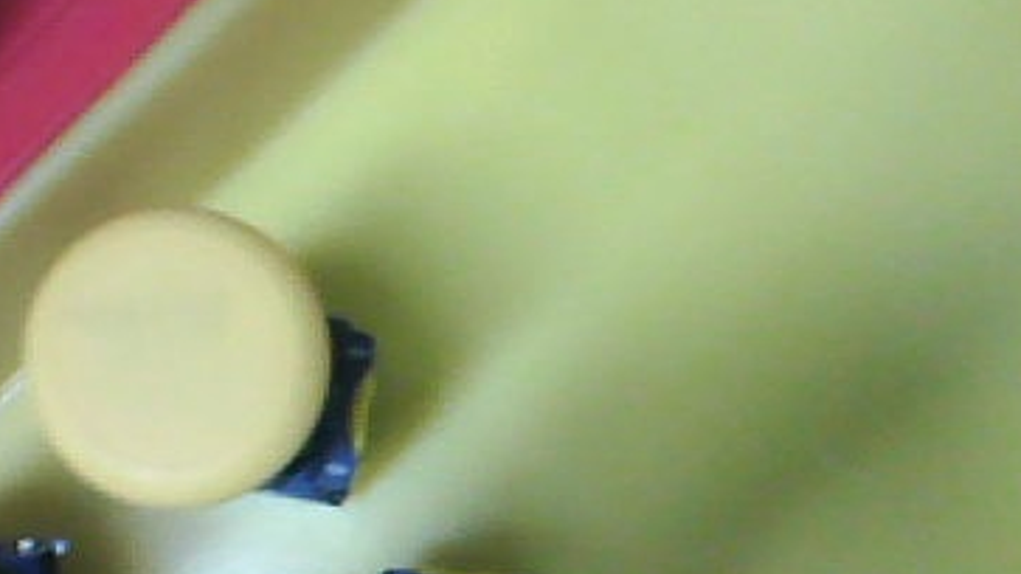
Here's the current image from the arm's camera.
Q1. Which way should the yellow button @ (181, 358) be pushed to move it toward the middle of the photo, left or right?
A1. right

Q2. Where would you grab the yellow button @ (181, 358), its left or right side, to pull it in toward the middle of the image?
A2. right

